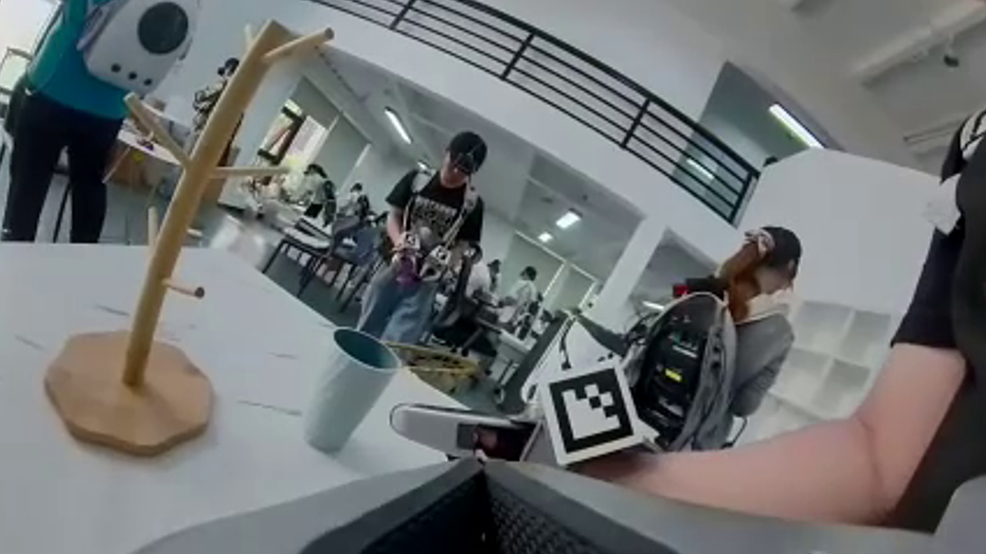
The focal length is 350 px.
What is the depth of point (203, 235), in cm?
269.9
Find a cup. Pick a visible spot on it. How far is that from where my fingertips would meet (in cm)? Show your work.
Where the fingertips would meet: at (508, 451), depth ≈ 11.0 cm
Cup: at (360, 367), depth ≈ 33.0 cm
Ahead = object depth - fingertip depth = 33.0 - 11.0 = 22.0 cm
Right of the fingertips ≈ -12.9 cm
Down from the fingertips ≈ 2.2 cm
Distance = sqrt(ahead^2 + right^2 + down^2) = sqrt(22.0^2 + (-12.9)^2 + 2.2^2) = 25.6 cm
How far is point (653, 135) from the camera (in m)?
3.314
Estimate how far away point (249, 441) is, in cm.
29.3
